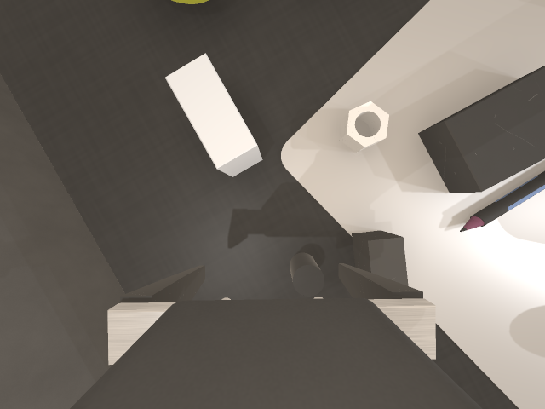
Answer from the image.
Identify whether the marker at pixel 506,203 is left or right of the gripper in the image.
Right
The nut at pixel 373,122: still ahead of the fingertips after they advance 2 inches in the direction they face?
Nope
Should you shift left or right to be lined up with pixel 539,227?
Right
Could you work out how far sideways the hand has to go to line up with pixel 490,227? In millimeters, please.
Right by 196 millimeters
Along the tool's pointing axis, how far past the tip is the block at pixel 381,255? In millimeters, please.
6 millimeters
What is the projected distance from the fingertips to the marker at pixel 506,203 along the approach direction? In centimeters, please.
2 centimeters
